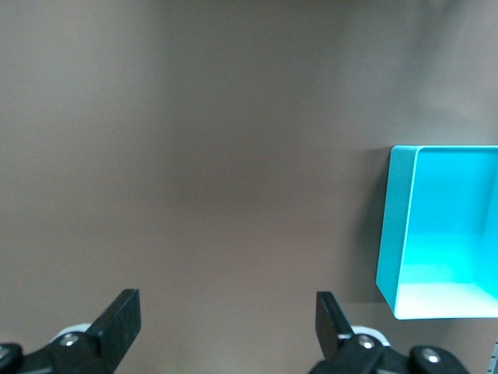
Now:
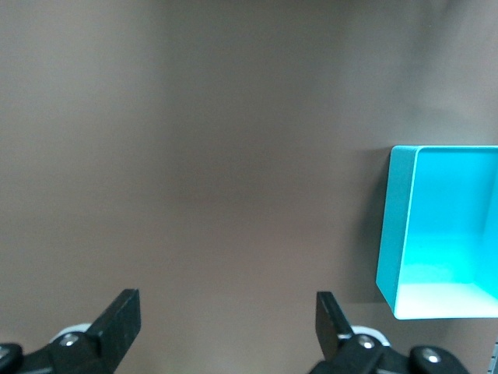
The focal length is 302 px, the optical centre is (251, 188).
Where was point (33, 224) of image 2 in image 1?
[10, 235]
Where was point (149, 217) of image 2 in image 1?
[124, 222]
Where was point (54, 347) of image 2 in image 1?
on the gripper
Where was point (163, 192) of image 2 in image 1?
[137, 196]
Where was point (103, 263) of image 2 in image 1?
[82, 271]
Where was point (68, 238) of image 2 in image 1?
[45, 247]
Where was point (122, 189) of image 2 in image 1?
[96, 196]
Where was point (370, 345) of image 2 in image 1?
on the gripper
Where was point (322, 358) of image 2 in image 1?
on the gripper
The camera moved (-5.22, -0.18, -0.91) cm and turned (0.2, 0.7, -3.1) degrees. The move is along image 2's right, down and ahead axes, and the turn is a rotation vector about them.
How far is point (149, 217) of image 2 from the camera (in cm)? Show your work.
Same point in image 1: (124, 222)
Lens distortion: small
With the camera's turn undone = (124, 222) rotated by (-0.2, -0.7, 3.1) degrees = (118, 216)
Parallax in x = 118 - 149 = -31 px
Pixels from centre = 118 - 251 = -133 px
Depth = (focal length * move right - pixels from centre * move ahead) / parallax = (302 * (-5.22) - (-133) * (-0.91)) / (-31) = (-1576.44 - 121.03) / (-31) = -1697.47 / (-31) = 54.8 cm
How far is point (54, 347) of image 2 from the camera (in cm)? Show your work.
Same point in image 1: it moves with the camera, so can't triangulate
Estimated depth: about 10.2 cm
